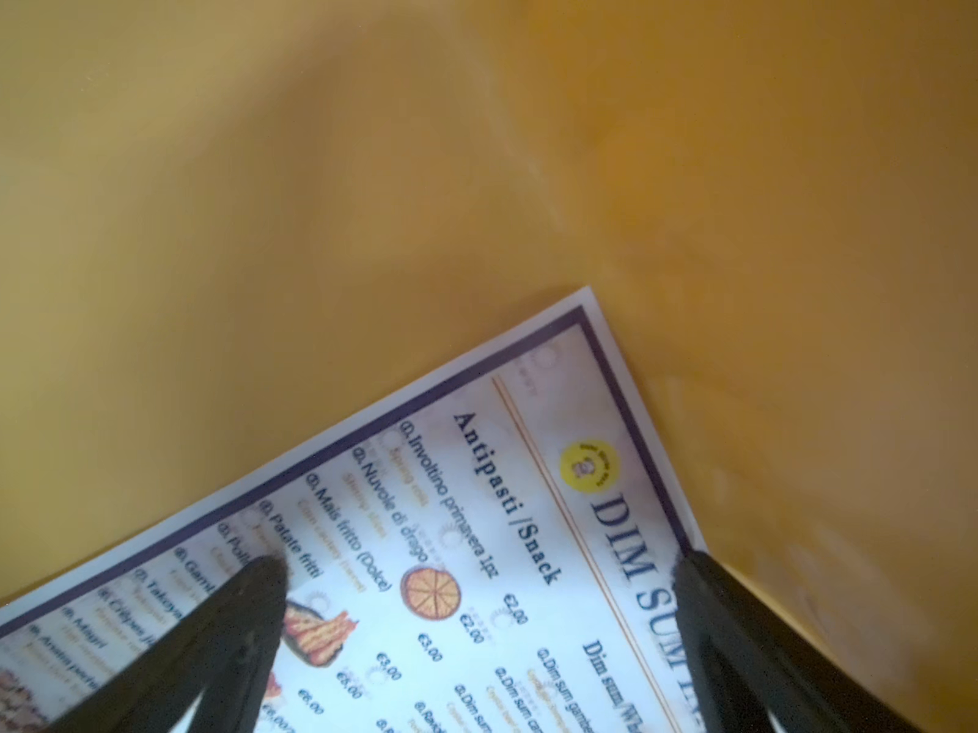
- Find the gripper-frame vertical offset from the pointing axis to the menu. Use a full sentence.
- To line the gripper up with the menu in its own frame, it must move 0.010 m up.
